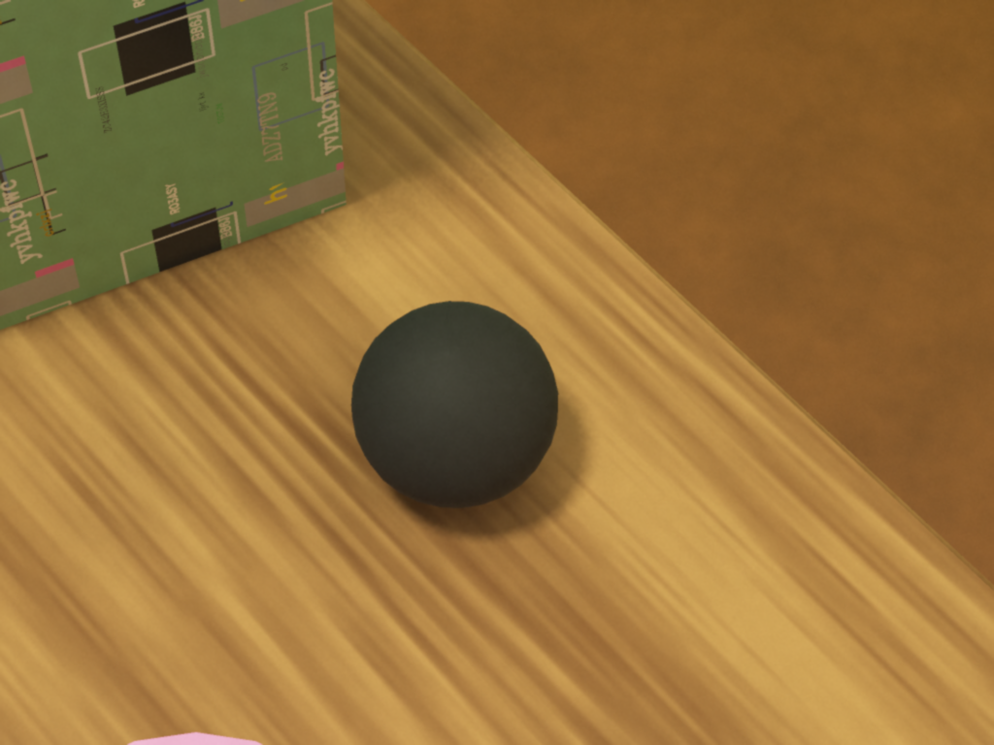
camera to the ball at pixel (454, 404) distance pls
Measure in millimetres.
=> The camera is 507 mm from the ball at pixel (454, 404).
camera to pixel (545, 371) distance pls
Measure in millimetres.
=> I'd say 521 mm.
Length of the straight line joining the ball at pixel (454, 404) and pixel (35, 301) in millimetres?
=> Around 110 mm.
What's the range from the camera to pixel (272, 49) in millimetres?
=> It's 523 mm away.
